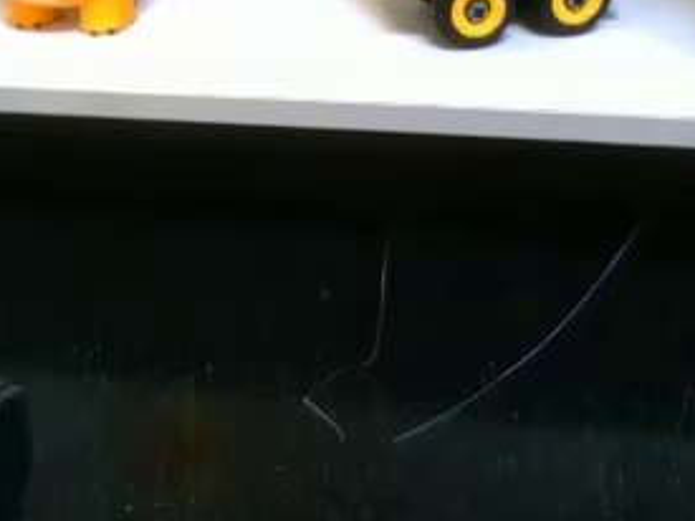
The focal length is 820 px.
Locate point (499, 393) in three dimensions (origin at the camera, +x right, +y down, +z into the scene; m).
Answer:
(0.056, 0.048, 0.304)

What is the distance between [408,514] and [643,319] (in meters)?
0.129

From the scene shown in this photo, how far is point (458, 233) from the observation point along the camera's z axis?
38.0 centimetres

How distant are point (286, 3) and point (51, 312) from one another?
17.4 cm

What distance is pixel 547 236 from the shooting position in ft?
1.226

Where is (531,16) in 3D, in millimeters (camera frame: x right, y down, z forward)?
(79, -105, 341)

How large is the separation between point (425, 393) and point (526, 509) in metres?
0.059

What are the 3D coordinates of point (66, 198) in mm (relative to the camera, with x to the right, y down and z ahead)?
(-144, -32, 426)

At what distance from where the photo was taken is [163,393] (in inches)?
12.46

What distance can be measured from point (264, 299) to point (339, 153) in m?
0.120

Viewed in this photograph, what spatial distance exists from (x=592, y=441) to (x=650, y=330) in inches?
2.51

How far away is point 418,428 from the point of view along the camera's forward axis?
294 millimetres

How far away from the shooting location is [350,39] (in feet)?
1.124

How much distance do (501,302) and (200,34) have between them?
174mm

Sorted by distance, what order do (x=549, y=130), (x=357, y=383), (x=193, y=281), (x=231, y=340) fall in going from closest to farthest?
(x=549, y=130)
(x=357, y=383)
(x=231, y=340)
(x=193, y=281)

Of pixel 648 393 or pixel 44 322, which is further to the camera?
pixel 44 322

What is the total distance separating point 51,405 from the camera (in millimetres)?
315

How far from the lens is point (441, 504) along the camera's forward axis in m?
0.269

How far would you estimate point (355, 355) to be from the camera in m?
0.324

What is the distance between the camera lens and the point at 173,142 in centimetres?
46.4

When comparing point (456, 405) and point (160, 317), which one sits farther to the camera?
point (160, 317)

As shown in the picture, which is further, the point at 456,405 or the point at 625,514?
the point at 456,405

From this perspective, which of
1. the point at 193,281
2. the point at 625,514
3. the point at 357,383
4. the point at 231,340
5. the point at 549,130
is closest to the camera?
the point at 625,514
